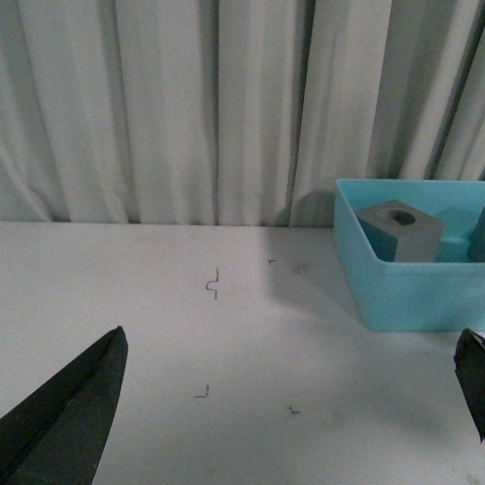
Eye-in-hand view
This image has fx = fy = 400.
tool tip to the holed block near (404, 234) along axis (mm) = 365
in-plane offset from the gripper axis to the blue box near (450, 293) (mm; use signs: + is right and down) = +215, +193
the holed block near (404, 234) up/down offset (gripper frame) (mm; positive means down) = +167
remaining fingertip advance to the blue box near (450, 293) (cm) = 27.8
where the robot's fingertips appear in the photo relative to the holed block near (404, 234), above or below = below
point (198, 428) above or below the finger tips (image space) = below
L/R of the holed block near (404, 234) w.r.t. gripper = right
